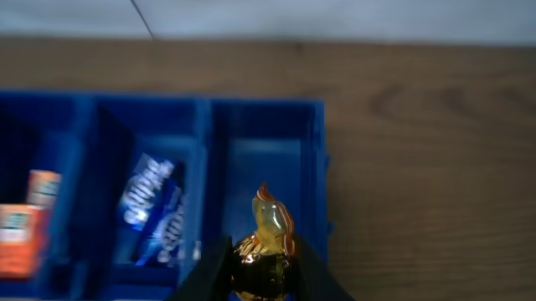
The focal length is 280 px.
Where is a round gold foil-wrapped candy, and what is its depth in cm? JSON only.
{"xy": [263, 277], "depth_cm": 8.3}
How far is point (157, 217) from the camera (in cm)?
23.9
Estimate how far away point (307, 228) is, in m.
0.232
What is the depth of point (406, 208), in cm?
28.4
